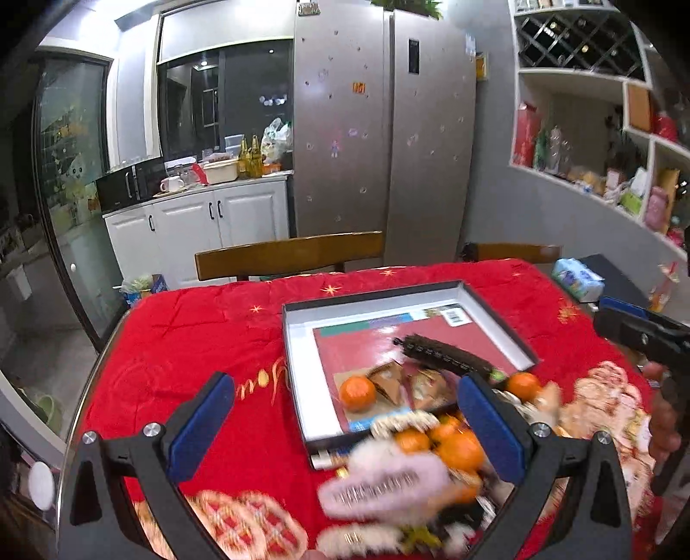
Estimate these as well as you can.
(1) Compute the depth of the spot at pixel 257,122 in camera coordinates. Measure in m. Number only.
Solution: 1.493
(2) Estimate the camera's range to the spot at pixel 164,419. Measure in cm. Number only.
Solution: 23.8
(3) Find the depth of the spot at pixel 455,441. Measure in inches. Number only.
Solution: 7.2
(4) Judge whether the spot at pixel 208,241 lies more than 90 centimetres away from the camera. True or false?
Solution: true
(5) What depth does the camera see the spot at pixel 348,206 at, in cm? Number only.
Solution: 118.5
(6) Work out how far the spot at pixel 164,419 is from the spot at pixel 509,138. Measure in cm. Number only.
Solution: 148.5
